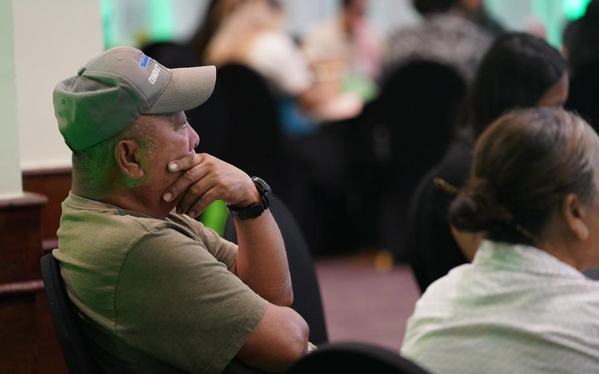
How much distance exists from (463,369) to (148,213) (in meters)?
0.73

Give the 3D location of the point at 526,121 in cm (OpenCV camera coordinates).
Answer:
(39, -11, 300)

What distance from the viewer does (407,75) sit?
980cm

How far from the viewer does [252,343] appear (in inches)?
119

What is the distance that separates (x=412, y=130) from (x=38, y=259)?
6.00 m

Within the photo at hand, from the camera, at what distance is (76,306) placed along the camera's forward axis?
10.3 ft

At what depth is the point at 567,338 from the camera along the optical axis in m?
2.75

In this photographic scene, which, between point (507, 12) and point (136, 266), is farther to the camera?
point (507, 12)

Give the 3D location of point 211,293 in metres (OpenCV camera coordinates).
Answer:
(-0.15, 0.18, 2.99)

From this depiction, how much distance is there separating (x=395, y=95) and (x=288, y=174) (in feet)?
2.57

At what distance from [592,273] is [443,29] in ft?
20.0

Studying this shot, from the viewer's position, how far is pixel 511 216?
296cm

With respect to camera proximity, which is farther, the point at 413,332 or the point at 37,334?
the point at 37,334

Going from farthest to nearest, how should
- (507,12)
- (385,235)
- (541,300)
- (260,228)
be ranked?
(507,12) > (385,235) > (260,228) > (541,300)

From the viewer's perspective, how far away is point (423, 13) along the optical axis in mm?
10258

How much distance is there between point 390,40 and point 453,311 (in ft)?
26.2

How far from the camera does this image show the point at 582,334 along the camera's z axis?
9.09 ft

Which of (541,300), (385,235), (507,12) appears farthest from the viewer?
(507,12)

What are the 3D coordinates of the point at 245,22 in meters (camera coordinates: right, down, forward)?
(-0.33, -0.99, 10.66)

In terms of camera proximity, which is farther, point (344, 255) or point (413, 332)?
point (344, 255)

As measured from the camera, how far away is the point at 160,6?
1490 cm

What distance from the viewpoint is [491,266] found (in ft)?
9.69

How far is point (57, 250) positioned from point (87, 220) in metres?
0.16
